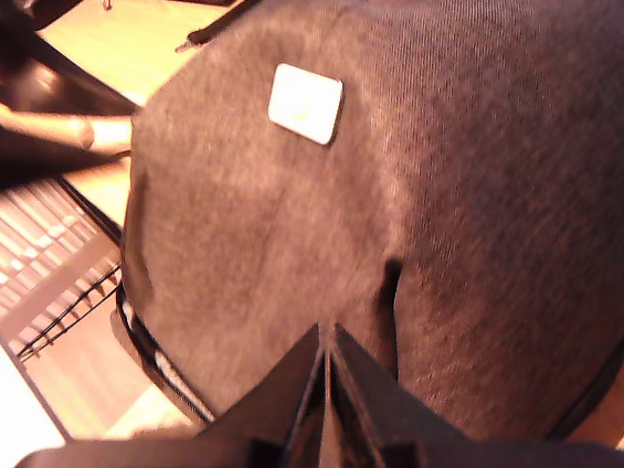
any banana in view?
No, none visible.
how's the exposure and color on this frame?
Warm orange cast, bright areas blown out.
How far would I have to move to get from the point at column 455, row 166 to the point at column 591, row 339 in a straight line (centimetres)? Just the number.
10.9
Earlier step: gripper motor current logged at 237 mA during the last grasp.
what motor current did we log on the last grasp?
The gripper motor current was logged at 237 mA.
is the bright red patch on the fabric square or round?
It's white, not red, and squarish.
